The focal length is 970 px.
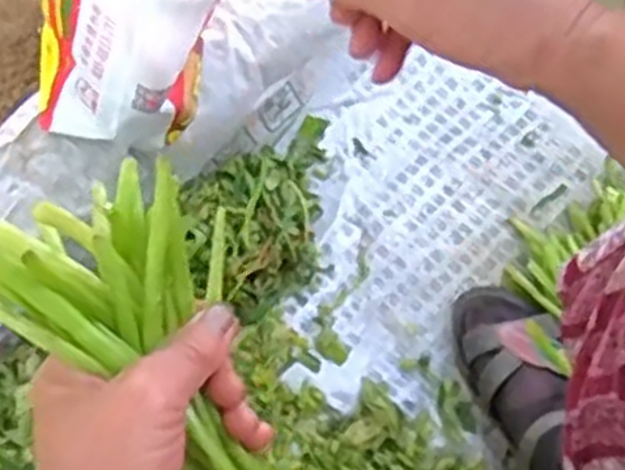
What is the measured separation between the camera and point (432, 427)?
0.822 m

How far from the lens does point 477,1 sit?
0.361 metres

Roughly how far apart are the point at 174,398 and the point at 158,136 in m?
0.445

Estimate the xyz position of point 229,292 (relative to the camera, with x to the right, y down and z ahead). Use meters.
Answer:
(-0.071, 0.048, 0.827)

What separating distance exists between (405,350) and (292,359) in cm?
10.1

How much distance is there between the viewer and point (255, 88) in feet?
2.668

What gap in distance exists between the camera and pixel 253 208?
85.8 cm

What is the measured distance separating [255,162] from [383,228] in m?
0.132

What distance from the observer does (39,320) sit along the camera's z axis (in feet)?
1.127

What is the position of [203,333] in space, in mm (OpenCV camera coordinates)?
(-42, 37, 370)

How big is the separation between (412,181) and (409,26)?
0.540 meters

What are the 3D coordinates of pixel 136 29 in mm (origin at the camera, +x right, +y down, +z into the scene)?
(-112, -131, 609)

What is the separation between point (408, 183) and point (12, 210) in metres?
0.361

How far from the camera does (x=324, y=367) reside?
830 mm

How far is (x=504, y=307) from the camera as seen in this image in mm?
840

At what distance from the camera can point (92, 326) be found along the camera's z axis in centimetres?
35.2

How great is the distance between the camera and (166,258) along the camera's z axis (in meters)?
0.363
